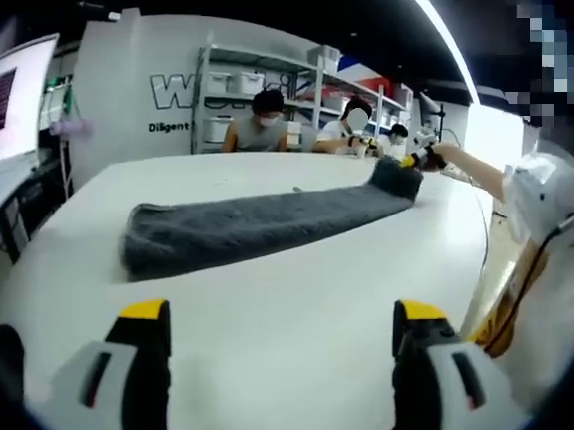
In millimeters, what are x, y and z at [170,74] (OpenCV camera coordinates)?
(-1435, -1689, 1844)

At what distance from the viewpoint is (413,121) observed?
173.86 inches

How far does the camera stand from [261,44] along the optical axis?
2.25 m

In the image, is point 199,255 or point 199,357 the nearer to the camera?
point 199,357

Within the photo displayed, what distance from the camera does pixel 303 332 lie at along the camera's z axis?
0.16 metres

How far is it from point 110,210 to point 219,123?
2120mm

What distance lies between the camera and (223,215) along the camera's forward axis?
0.32 meters

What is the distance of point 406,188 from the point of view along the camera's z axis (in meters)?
0.53

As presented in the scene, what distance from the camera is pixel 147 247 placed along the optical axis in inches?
7.60

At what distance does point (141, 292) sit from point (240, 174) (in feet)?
1.81

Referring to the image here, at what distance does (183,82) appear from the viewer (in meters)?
1.98

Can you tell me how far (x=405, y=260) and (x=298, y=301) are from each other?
0.17m

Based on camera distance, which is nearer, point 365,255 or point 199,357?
point 199,357

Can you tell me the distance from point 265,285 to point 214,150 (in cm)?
241.5

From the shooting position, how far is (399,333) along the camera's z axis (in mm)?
78

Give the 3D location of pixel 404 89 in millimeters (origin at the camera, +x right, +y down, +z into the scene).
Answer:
(2913, -3101, 3941)

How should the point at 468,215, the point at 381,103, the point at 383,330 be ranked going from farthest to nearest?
the point at 381,103
the point at 468,215
the point at 383,330

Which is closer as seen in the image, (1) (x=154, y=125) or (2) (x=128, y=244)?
(2) (x=128, y=244)

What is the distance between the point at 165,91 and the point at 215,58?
2.390 ft

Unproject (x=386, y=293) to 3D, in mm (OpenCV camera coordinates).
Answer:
(109, 87, 201)

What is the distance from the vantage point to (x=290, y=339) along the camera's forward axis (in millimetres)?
150

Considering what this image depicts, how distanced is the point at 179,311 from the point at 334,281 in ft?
0.54

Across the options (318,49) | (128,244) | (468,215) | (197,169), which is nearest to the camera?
(128,244)
